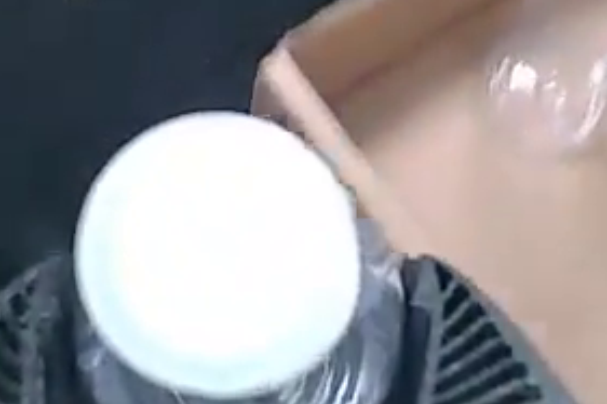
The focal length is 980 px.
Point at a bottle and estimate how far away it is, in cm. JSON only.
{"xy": [238, 294], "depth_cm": 10.1}
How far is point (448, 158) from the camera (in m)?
0.27
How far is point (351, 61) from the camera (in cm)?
25.5
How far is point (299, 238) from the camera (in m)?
0.10
